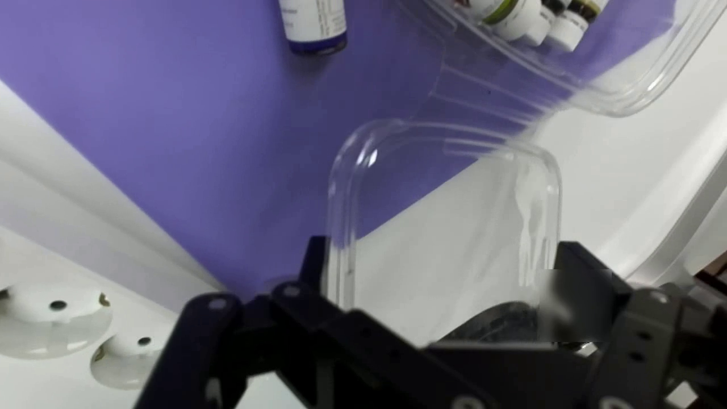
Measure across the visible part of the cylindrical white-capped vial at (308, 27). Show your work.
True size ~ 2.3 cm
Edge pixels: (284, 27), (346, 27)
Size in pixels = 346 - 284 = 62 px
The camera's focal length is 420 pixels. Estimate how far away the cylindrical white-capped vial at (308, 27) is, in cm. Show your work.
Distance from the camera = focal length * true size / size in pixels = 420 * 2.3 / 62 = 15.6 cm
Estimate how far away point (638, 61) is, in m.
0.286
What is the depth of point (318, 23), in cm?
15.1
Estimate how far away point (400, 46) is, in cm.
19.9
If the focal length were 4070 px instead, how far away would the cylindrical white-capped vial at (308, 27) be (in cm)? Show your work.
Distance from the camera = focal length * true size / size in pixels = 4070 * 2.3 / 62 = 151.0 cm
